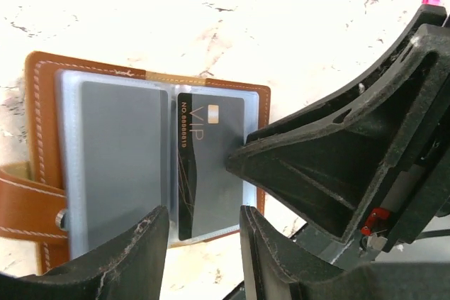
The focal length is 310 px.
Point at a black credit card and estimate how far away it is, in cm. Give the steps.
Location: (210, 113)
Endpoints: (210, 95), (210, 232)
Apparent size = 232 - 95 = 137 px
Physical size ≈ 8.6 cm
Distance = focal length × physical size / apparent size = 310 × 8.6 / 137 = 19.5 cm
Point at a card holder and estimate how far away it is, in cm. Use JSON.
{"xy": [26, 213], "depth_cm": 12.2}
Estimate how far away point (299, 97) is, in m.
0.244
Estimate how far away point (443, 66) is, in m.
0.099
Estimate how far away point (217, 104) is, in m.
0.185
